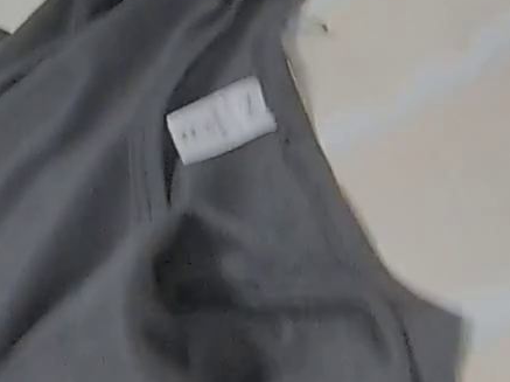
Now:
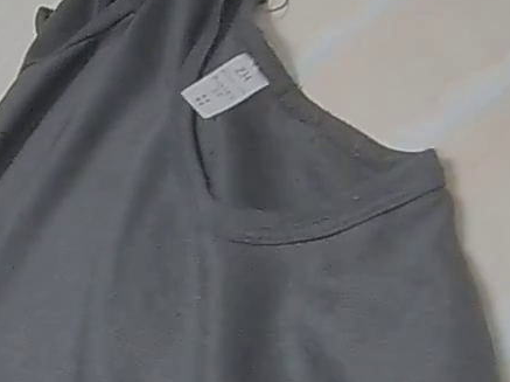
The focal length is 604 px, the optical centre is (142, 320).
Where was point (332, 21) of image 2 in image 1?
[355, 103]
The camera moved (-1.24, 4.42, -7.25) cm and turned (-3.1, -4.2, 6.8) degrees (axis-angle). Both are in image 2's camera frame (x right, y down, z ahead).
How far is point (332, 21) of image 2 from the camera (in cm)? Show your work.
In image 1: (355, 103)
Lens distortion: too large to triangulate
Depth by eye ≈ 23.5 cm
